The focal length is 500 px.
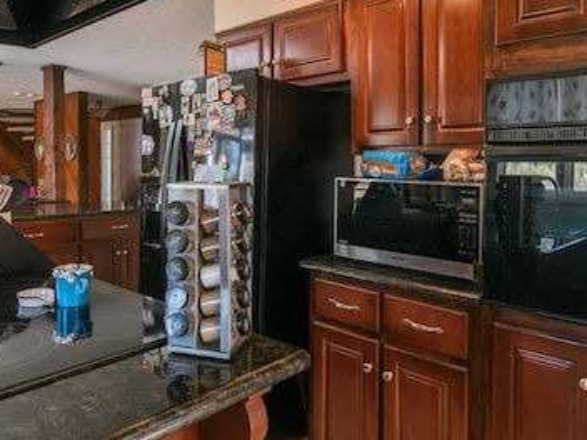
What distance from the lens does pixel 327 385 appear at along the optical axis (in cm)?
219

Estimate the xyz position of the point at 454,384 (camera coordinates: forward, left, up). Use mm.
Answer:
(1788, -549, -566)

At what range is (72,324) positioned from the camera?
1141 millimetres

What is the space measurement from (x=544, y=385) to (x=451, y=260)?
1.62 ft

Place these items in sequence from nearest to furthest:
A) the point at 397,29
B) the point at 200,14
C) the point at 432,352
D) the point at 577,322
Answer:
1. the point at 577,322
2. the point at 432,352
3. the point at 397,29
4. the point at 200,14

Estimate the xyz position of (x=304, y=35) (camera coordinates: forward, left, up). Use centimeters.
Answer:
(254, -5, 94)

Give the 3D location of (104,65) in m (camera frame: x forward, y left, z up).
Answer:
(5.24, 2.06, 1.67)

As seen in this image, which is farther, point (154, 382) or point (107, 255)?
point (107, 255)

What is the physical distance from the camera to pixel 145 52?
4.64 meters

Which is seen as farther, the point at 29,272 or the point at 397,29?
the point at 397,29

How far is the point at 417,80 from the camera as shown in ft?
7.09

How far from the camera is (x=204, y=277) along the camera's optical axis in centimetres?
94

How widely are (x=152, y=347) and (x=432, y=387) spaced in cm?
118

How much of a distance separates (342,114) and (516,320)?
140 cm

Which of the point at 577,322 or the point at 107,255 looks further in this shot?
the point at 107,255

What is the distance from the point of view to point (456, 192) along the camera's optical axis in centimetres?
186

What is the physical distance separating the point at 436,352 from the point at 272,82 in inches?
52.7

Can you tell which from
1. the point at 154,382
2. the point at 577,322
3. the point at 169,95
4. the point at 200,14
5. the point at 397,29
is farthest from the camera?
the point at 200,14

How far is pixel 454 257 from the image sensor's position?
1872 millimetres

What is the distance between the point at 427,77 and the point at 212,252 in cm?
153

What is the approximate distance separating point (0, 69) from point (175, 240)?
5.66 metres

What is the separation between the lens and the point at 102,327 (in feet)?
3.71

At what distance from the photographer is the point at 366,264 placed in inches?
84.6
